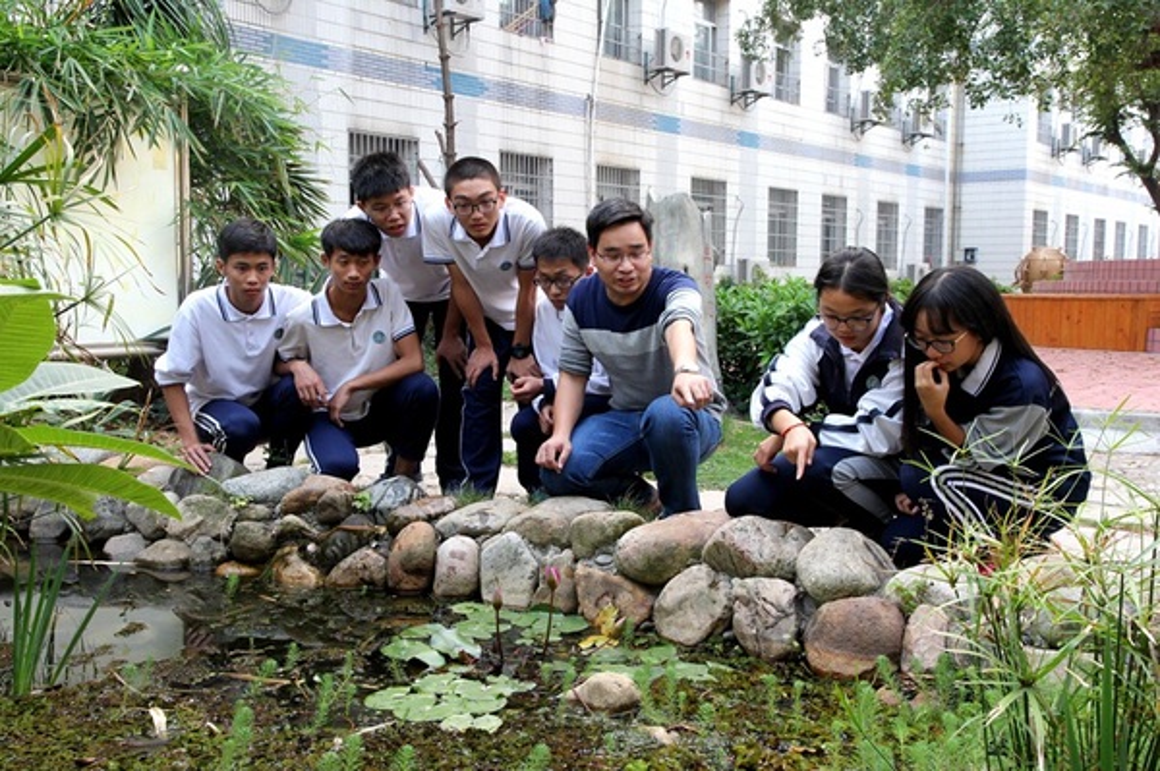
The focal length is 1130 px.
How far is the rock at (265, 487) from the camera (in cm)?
391.8
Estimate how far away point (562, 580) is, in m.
3.359
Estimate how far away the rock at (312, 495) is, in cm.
382.2
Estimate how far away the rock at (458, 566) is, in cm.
353.1
